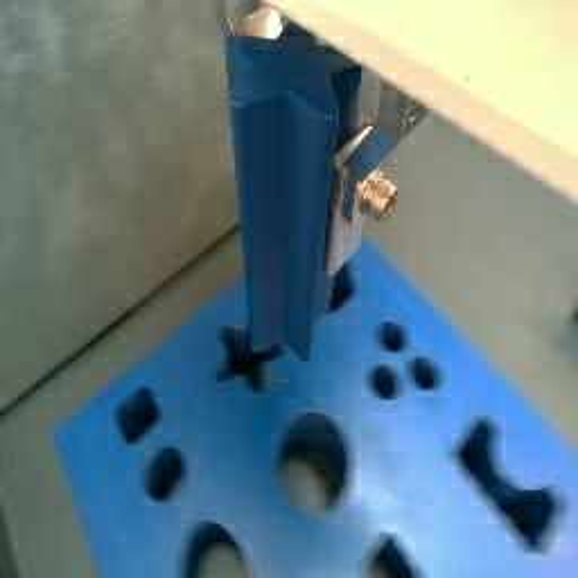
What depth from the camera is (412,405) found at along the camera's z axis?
0.213 meters

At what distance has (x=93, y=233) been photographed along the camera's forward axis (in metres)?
0.279

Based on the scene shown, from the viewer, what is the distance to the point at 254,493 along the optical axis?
0.190 meters

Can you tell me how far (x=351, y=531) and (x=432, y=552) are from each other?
41 mm

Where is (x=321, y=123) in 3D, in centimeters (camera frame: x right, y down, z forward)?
(1.0, -3.1, 8.7)

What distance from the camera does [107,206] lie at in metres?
0.283

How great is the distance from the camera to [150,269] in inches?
11.92

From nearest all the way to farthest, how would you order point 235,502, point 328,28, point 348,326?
point 328,28
point 235,502
point 348,326

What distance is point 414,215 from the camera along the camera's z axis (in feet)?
1.173

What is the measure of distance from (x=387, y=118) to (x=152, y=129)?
0.830ft

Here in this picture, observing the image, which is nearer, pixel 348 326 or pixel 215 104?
pixel 348 326

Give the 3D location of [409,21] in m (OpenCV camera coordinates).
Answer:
(0.024, -0.038, 0.066)

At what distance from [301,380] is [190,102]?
211 millimetres

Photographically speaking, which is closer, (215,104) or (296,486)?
(296,486)

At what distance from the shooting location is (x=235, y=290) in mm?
253

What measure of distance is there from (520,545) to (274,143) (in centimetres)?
19.5

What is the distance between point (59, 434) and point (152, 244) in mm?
136

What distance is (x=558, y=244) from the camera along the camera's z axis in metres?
0.341

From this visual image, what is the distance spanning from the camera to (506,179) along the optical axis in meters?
0.384

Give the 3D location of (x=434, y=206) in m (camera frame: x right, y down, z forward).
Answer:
(0.158, -0.066, 0.364)

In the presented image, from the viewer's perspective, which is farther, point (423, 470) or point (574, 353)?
point (574, 353)

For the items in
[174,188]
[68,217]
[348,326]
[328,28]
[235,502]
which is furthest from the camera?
[174,188]

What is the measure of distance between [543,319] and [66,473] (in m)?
0.365
